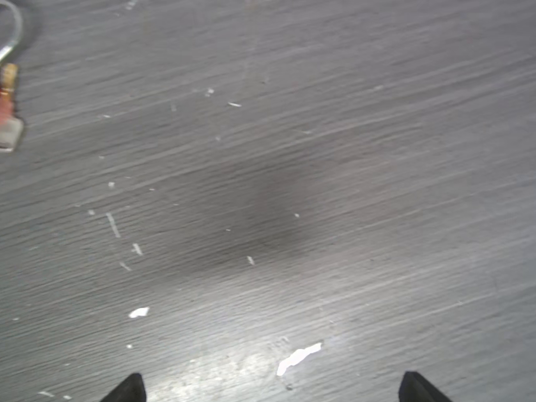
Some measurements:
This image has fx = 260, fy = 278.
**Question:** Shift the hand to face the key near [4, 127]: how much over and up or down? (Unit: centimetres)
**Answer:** 17.0 cm left and 7.1 cm up in the gripper's frame.

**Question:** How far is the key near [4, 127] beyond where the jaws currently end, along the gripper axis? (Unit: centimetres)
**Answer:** 11.9 cm in the pointing direction.

